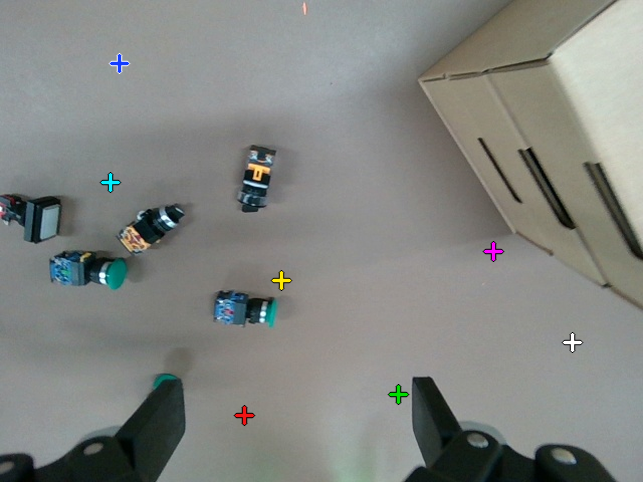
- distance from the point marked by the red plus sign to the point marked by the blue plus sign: 0.504 meters
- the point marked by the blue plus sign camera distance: 0.415 meters
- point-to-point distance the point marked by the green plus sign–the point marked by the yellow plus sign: 0.265 meters
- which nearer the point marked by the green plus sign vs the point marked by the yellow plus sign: the point marked by the yellow plus sign
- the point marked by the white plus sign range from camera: 0.587 meters
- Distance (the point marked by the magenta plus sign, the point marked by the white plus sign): 0.215 meters
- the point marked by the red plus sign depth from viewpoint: 0.593 meters
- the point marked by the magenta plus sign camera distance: 0.525 meters
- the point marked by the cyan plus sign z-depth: 0.458 meters
